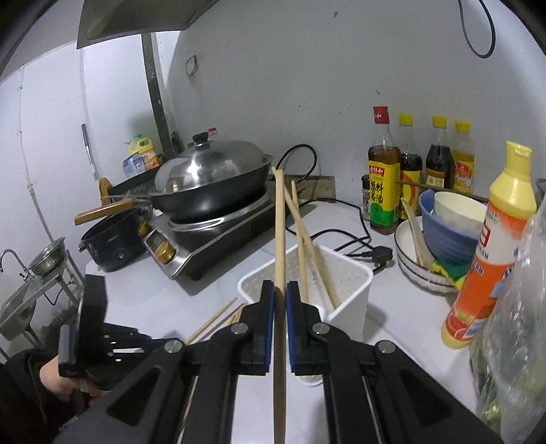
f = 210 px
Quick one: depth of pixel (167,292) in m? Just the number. 0.39
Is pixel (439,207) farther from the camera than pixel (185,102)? No
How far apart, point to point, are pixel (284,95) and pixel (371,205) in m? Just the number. 0.41
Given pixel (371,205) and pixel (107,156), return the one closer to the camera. pixel (371,205)
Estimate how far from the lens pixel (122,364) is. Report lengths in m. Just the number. 0.15
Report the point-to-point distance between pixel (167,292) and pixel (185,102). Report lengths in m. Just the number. 0.92
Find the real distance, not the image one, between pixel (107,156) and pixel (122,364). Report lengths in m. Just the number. 1.20
